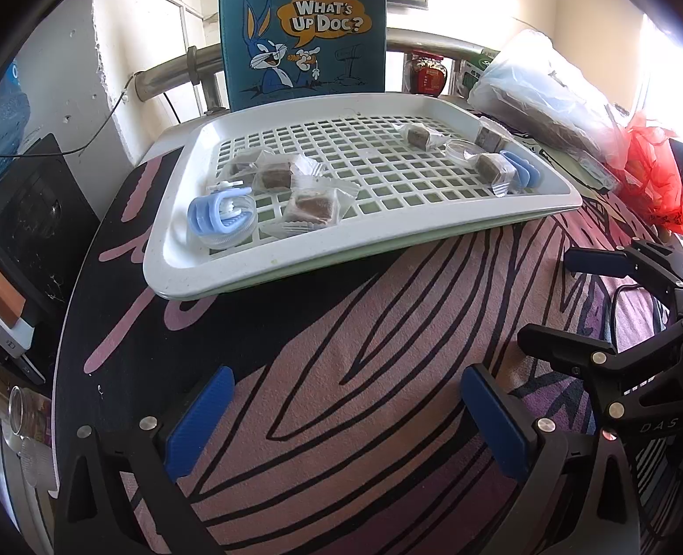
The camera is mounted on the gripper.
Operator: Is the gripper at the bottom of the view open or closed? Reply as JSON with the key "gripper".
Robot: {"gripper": "open"}
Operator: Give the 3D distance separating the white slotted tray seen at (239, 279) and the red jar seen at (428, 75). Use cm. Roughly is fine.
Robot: 55 centimeters.
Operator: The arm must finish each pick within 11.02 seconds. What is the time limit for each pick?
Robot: 11.02 seconds
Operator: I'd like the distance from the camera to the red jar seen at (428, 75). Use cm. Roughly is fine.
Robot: 40 centimeters.
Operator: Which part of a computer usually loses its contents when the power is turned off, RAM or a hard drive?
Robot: RAM
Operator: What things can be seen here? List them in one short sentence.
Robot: There is a white slotted tray with small wrapped packets and blue coiled items, a cartoon rabbit picture, a red jar, plastic bags, a patterned cloth and black gripper parts.
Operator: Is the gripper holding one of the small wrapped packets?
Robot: No, it isn't.
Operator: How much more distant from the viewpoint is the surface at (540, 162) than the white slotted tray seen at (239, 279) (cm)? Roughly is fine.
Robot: 8 centimeters.
